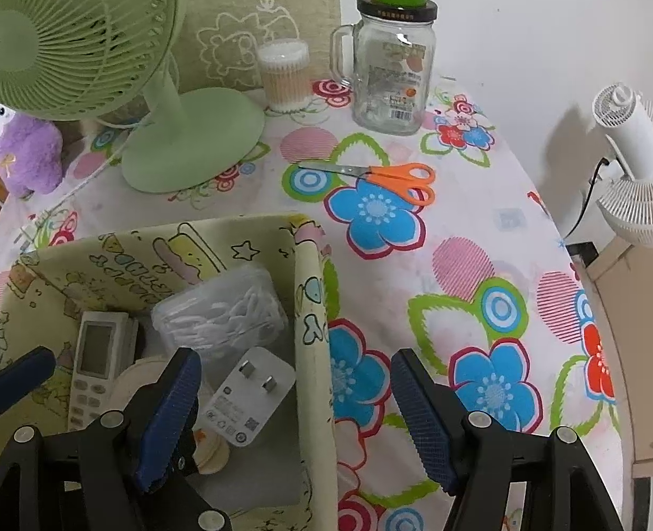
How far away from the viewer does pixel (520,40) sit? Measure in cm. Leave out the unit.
34.1
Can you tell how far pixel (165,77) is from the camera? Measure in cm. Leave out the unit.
24.4
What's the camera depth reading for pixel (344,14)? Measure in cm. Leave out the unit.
31.3
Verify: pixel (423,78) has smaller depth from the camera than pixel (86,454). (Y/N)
N
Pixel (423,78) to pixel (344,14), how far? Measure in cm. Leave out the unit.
16.2
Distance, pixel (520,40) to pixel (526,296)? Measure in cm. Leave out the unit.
40.7
